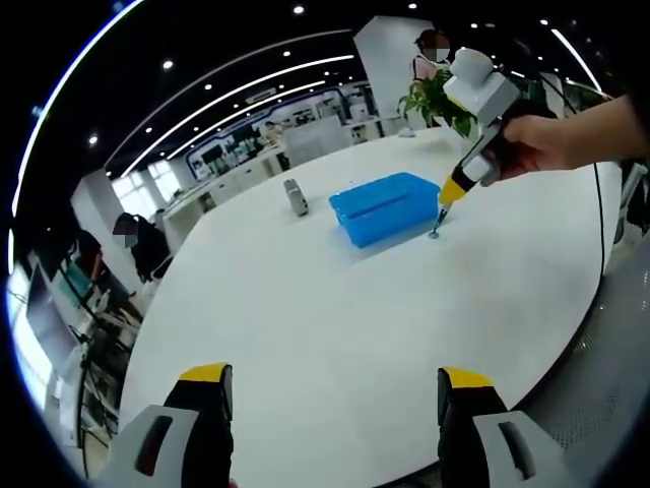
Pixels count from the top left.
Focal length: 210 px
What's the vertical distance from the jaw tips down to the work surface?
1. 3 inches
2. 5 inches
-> 1
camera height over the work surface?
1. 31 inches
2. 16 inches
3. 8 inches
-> 3
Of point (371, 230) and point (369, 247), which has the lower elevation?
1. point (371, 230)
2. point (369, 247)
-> 2
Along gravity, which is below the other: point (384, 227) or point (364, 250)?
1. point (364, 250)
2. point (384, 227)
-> 1
